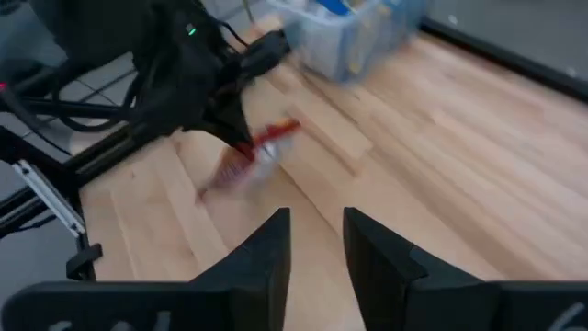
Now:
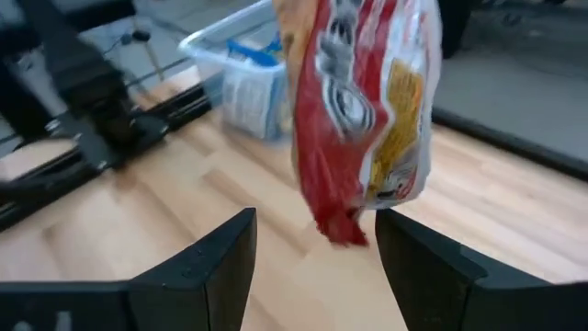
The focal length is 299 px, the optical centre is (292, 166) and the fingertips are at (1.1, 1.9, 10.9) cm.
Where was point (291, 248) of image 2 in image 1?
[345, 171]
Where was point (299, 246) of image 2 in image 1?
[351, 171]
